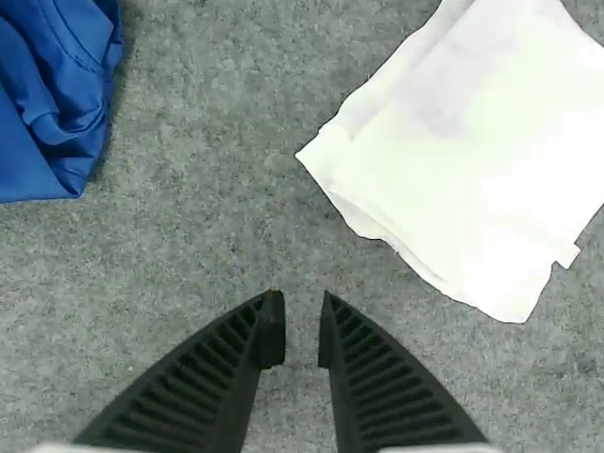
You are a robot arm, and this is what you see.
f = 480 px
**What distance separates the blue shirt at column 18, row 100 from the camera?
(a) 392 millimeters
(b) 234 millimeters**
(b) 234 millimeters

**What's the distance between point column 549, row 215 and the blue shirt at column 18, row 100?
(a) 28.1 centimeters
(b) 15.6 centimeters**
(a) 28.1 centimeters

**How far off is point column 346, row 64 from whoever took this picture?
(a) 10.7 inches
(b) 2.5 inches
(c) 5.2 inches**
(a) 10.7 inches

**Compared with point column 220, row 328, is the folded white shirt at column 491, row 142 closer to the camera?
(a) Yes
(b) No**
(b) No

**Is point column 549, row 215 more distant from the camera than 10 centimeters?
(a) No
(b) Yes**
(b) Yes

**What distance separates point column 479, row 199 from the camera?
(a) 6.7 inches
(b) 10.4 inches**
(b) 10.4 inches

